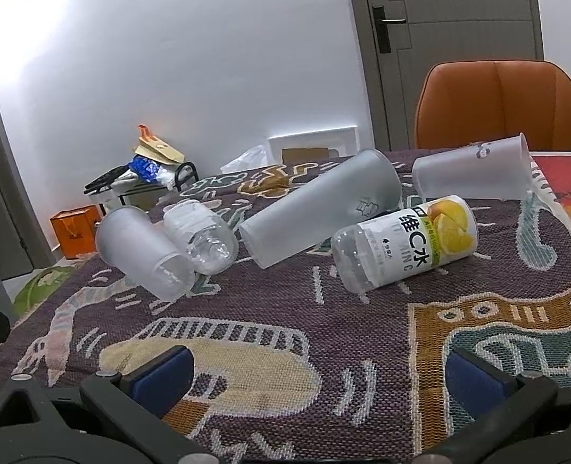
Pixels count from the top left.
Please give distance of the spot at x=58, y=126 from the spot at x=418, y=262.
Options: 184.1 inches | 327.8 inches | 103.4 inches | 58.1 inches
103.4 inches
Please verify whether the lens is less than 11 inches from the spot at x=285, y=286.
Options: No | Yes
No
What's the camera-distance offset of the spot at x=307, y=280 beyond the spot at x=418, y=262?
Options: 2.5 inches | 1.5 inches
2.5 inches
